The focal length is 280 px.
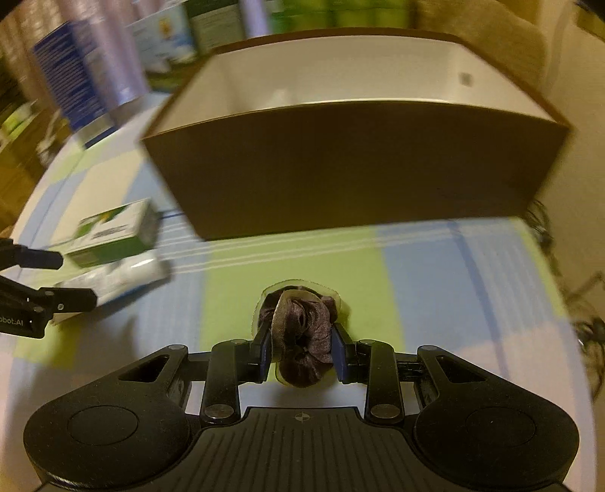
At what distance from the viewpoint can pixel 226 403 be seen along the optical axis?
0.198 feet

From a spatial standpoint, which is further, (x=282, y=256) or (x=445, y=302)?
(x=282, y=256)

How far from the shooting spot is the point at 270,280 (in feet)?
0.74

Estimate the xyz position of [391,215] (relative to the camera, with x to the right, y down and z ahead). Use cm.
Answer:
(7.7, -4.1, 23.3)

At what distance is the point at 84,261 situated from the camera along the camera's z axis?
250mm

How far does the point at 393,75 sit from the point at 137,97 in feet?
1.95

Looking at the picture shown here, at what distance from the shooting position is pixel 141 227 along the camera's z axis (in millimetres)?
243

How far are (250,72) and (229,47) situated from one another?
1.93 inches

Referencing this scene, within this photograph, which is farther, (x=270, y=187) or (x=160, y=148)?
(x=270, y=187)

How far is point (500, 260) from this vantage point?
20.8 cm

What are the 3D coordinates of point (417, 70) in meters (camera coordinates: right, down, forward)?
(0.165, -0.274, 0.313)

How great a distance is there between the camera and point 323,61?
0.31 meters

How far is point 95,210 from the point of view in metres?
0.31

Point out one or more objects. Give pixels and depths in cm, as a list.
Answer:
- dark brown scrunchie (302,336): 12.8 cm
- brown box (359,166): 18.6 cm

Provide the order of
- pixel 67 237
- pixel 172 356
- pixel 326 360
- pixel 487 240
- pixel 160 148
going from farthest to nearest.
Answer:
pixel 67 237
pixel 487 240
pixel 160 148
pixel 326 360
pixel 172 356

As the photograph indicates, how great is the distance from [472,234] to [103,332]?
354 millimetres

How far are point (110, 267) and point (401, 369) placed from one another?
0.25 metres

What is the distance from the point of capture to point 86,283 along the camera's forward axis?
8.51 inches
